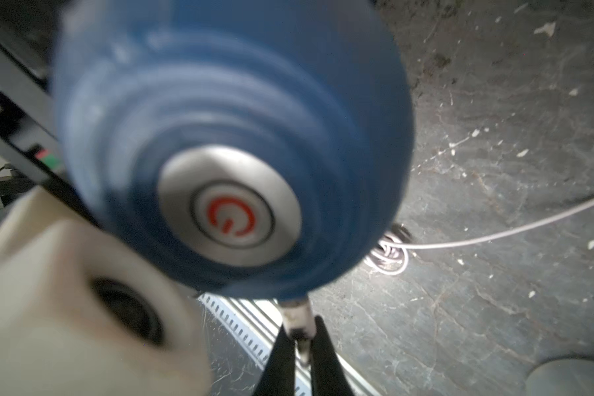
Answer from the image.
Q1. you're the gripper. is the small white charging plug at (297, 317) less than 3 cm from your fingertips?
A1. Yes

